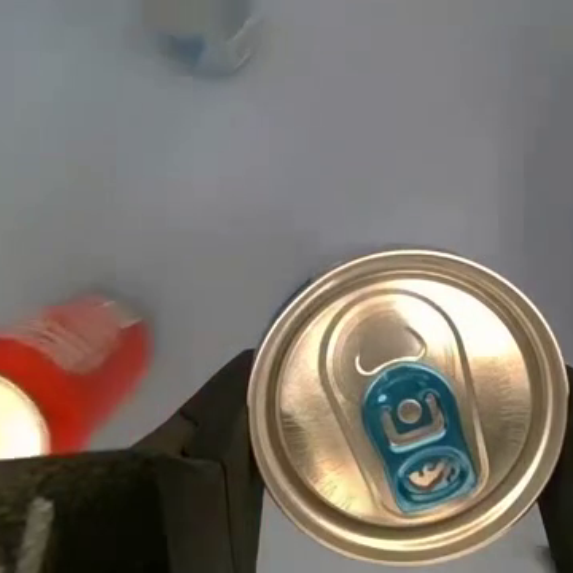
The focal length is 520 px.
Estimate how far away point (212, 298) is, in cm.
28.9
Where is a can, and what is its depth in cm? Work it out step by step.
Position in the image: (406, 400)
Edge pixels: (250, 406), (565, 406)
Apparent size = 565 - 250 = 315 px
Actual size ~ 5.0 cm
Distance from the camera = focal length * actual size / apparent size = 520 * 5.0 / 315 = 8.3 cm
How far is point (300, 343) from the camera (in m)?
0.081
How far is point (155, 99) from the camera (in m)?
0.273
